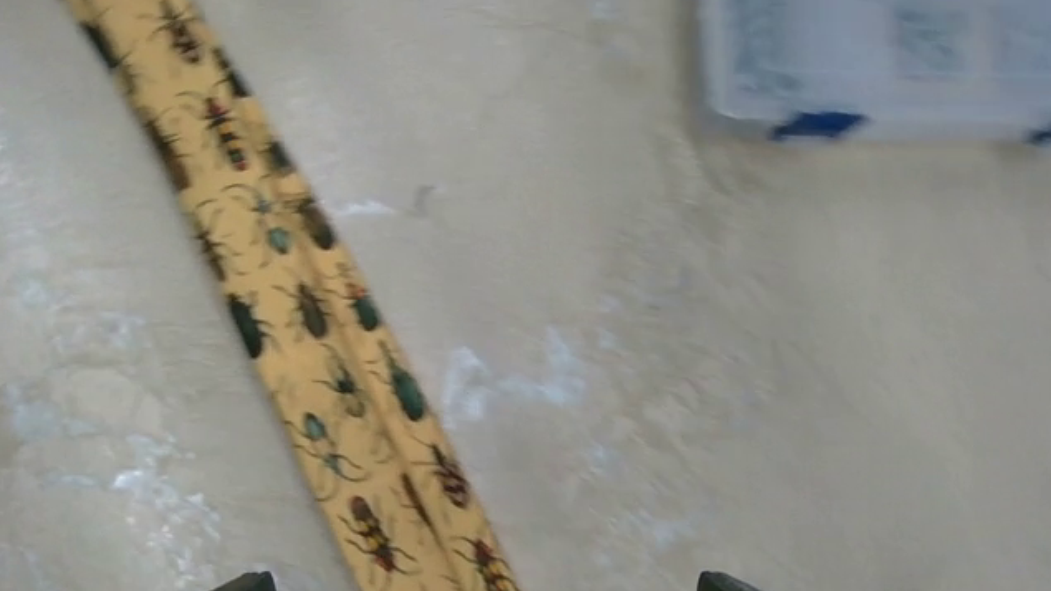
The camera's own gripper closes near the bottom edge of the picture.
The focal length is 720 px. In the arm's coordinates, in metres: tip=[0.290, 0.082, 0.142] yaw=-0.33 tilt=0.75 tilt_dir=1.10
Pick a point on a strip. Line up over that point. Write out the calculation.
Strip: pixel (393, 492)
Where the gripper would land: (439, 498)
Offset right in the image ≈ -0.018 m
Offset up in the image ≈ 0.003 m
Image right, in the arm's axes = (cos(yaw), sin(yaw)) = (cos(-0.33), sin(-0.33)) = (0.946, -0.324)
Image up, in the arm's axes = (-sin(yaw), cos(yaw)) = (0.324, 0.946)
Move = offset right · image right + offset up · image up = -0.018 · (0.946, -0.324) + 0.003 · (0.324, 0.946) = (-0.016, 0.009) m
Goal = tip + move = (0.290, 0.082) + (-0.016, 0.009) = (0.274, 0.091) m
Length of the move = √((-0.016)² + 0.009²) = 0.018 m
Lined up before the move (within 0.02 m)? 0.018 < 0.02, so yes
